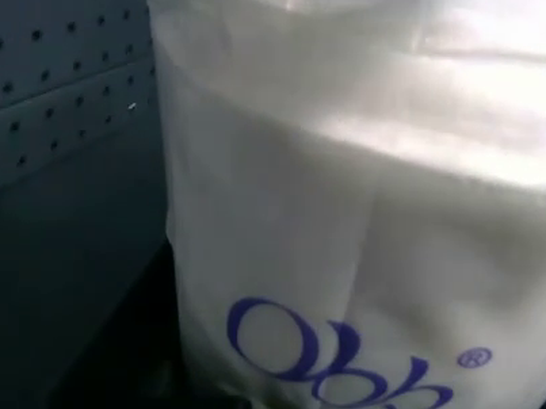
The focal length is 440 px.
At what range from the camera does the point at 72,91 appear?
323mm

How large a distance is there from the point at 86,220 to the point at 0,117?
0.253 ft

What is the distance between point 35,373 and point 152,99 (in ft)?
0.831

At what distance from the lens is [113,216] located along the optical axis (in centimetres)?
29.5

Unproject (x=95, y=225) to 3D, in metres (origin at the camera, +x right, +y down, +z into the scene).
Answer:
(-0.108, 0.013, 0.287)

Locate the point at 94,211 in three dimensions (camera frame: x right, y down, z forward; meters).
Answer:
(-0.112, 0.005, 0.295)

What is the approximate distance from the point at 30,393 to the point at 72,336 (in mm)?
30

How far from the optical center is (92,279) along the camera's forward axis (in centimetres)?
25.5

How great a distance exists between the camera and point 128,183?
0.323 metres

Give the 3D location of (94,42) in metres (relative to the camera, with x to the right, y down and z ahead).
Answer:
(-0.123, -0.112, 0.325)

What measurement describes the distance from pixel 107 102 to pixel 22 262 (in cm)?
14.7

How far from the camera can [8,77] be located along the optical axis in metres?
0.279

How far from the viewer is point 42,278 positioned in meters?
0.250

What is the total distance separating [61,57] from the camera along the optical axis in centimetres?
30.6

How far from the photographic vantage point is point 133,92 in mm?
378

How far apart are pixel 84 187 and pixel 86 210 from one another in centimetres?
2.4

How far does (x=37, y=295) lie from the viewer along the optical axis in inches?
9.50

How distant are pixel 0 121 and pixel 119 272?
11.8 cm
